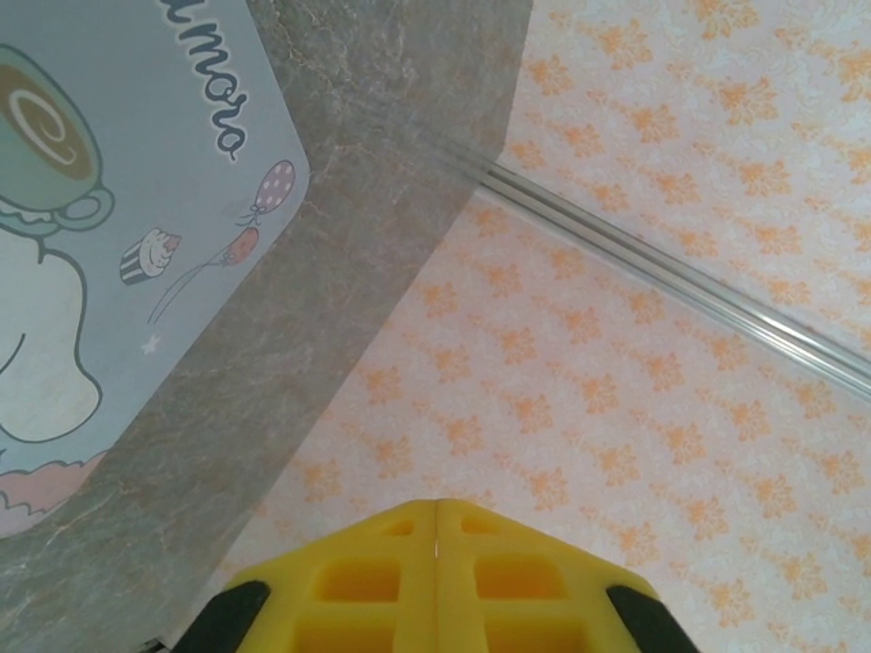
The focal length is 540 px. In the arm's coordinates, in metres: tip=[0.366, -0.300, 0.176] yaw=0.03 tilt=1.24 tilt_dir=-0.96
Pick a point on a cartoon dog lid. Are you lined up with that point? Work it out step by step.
Cartoon dog lid: pixel (123, 203)
Going straight down, the gripper lands at: (62, 282)
Gap right in the picture ≈ 0.019 m
Gap up in the picture ≈ 0.000 m
Picture right, in the arm's axes = (cos(yaw), sin(yaw)) = (cos(0.03), sin(0.03)) = (1.000, 0.030)
Picture up, in the arm's axes = (-sin(yaw), cos(yaw)) = (-0.030, 1.000)
Move = gap right · picture right + gap up · picture up = 0.019 · (1.000, 0.030) + 0.000 · (-0.030, 1.000) = (0.019, 0.001) m
Target = tip + move = (0.366, -0.300) + (0.019, 0.001) = (0.385, -0.299) m
Length of the move = √(0.019² + 0.001²) = 0.019 m
Lined up (within 0.02 m)? 0.019 < 0.02, so yes
